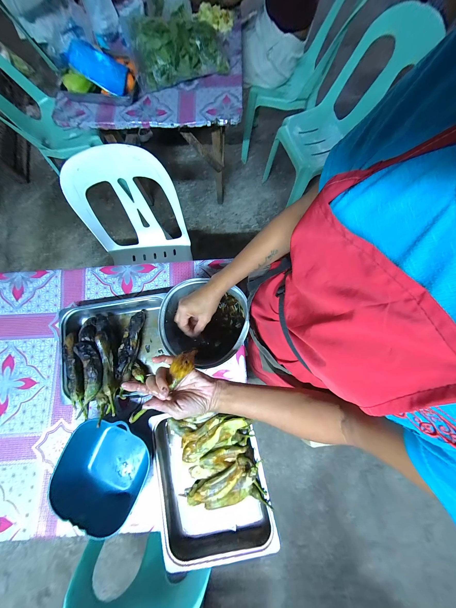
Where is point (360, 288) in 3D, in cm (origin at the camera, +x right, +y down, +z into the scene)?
(11.1, -1.3, 16.7)

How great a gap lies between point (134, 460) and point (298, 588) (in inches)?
55.62

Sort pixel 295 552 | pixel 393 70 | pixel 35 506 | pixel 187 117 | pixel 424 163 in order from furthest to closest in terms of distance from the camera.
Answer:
pixel 295 552
pixel 393 70
pixel 187 117
pixel 35 506
pixel 424 163

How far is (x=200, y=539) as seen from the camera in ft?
1.548

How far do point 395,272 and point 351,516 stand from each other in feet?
5.478

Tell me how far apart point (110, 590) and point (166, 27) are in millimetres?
2584

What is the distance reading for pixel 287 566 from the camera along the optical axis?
1.098 m

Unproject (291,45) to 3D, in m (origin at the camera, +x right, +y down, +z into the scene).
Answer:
(0.316, -1.278, 0.990)

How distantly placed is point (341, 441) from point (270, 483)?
3.783 feet

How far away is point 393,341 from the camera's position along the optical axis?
144 millimetres

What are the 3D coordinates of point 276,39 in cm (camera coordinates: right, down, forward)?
(24.0, -130.9, 99.2)

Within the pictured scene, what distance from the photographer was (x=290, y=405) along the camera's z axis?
0.324m

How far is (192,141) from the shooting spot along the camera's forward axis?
104.3 centimetres

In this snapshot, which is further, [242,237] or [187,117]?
[242,237]

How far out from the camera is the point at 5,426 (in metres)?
0.559

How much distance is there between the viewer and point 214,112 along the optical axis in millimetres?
830

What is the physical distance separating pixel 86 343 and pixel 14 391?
0.289m

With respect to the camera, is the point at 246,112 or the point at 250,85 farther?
the point at 246,112

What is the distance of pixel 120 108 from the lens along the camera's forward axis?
2.742ft

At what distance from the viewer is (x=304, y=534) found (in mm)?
1099

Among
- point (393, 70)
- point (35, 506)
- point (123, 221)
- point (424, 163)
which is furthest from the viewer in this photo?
point (123, 221)

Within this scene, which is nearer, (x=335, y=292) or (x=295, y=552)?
(x=335, y=292)

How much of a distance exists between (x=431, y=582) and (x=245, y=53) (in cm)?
306.2
